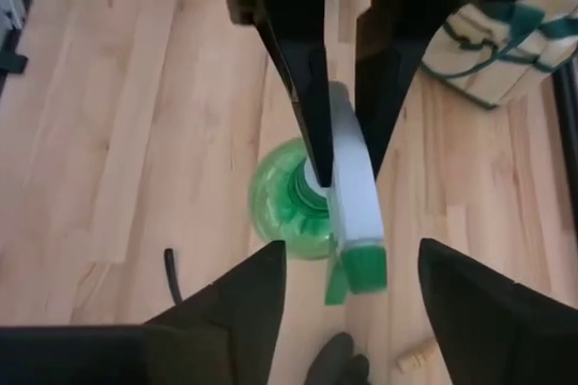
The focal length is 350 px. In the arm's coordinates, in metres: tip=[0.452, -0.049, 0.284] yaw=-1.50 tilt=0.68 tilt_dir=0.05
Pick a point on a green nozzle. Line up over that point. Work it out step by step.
Green nozzle: at (363, 266)
Going straight down, the gripper lands at: (353, 254)
Gap right in the picture ≈ 0.003 m
Gap up in the picture ≈ -0.003 m
Picture right, in the arm's axes = (cos(yaw), sin(yaw)) = (cos(-1.50), sin(-1.50)) = (0.071, -0.997)
Picture up, in the arm's axes = (-sin(yaw), cos(yaw)) = (0.997, 0.071)
Move = gap right * picture right + gap up * picture up = 0.003 * (0.071, -0.997) + (-0.003) * (0.997, 0.071) = (-0.003, -0.003) m
Target = tip + move = (0.452, -0.049) + (-0.003, -0.003) = (0.449, -0.052) m
Length of the move = sqrt((-0.003)^2 + (-0.003)^2) = 0.004 m
Lined up before moving (within 0.02 m)? 0.004 < 0.02, so yes
